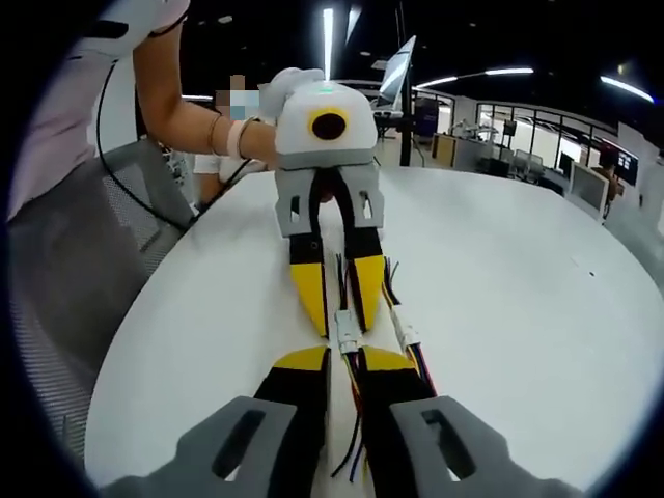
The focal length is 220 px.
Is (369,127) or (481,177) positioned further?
(481,177)

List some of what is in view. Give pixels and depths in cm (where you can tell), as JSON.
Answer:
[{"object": "white connector bodies", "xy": [346, 334], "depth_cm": 13.8}, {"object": "mesh chair", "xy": [74, 260]}]

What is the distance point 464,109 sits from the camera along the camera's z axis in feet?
14.865

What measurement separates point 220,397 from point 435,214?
0.327m

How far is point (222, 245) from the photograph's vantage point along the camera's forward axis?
234 millimetres

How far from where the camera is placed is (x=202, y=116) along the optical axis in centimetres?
23.8

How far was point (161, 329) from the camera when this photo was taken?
0.129 m

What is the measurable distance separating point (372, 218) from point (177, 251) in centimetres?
24.2

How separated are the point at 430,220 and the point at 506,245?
0.378 ft

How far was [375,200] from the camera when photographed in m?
0.163

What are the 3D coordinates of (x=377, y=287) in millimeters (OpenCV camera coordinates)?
(24, 23, 141)

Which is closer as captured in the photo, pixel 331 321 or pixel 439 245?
pixel 331 321

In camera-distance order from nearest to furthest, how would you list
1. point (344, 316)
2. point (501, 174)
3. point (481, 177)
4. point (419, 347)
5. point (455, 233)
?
point (419, 347), point (344, 316), point (455, 233), point (481, 177), point (501, 174)

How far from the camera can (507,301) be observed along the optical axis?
152mm

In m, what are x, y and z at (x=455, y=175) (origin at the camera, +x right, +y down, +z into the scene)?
(0.326, -0.219, 0.529)

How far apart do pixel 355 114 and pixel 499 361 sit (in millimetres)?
196

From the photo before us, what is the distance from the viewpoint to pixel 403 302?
0.162 meters

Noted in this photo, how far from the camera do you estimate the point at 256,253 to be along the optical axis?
219 mm
